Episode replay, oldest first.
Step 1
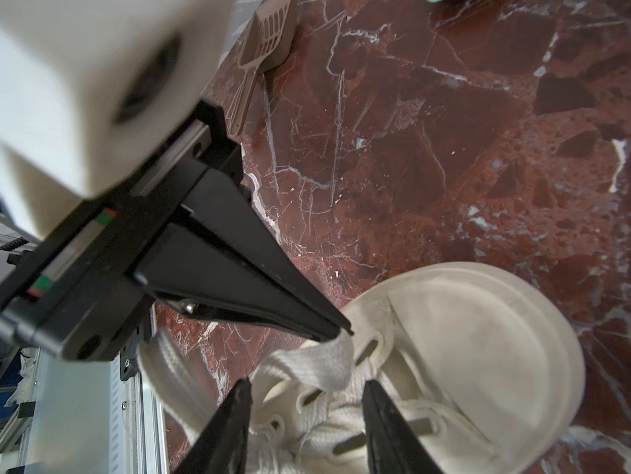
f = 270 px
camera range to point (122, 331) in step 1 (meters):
0.10
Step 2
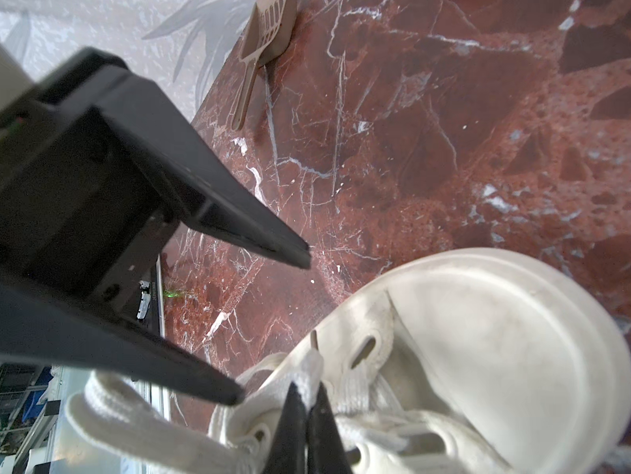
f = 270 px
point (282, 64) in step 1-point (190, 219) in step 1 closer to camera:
point (190, 219) in step 1
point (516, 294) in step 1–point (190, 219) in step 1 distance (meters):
0.13
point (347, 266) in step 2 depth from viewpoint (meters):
0.20
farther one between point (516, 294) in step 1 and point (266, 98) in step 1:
point (266, 98) in step 1
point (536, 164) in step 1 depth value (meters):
0.16
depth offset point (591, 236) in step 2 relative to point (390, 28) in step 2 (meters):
-0.11
